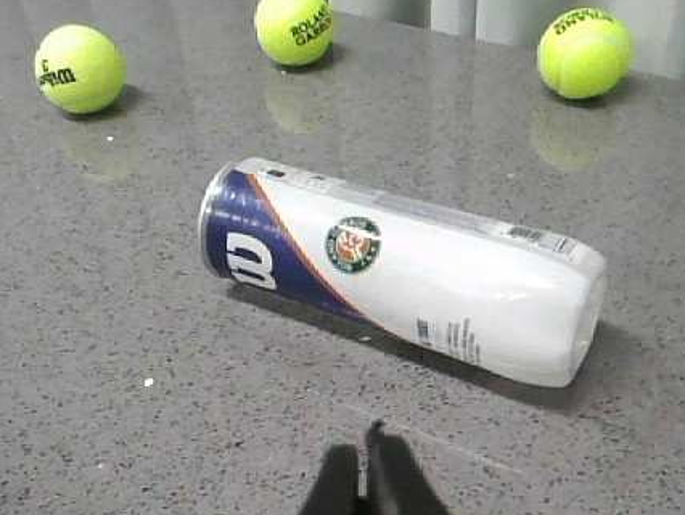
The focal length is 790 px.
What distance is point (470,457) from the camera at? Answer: The camera is 36.5 centimeters from point (470,457).
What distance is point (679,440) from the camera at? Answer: The camera is 36.6 centimeters from point (679,440).
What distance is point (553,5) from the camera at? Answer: The camera is 69.2 centimeters from point (553,5).
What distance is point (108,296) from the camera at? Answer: The camera is 47.4 centimeters from point (108,296).
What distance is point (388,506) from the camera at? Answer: The camera is 9.1 centimeters from point (388,506).
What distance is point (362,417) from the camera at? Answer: The camera is 38.8 centimeters from point (362,417).
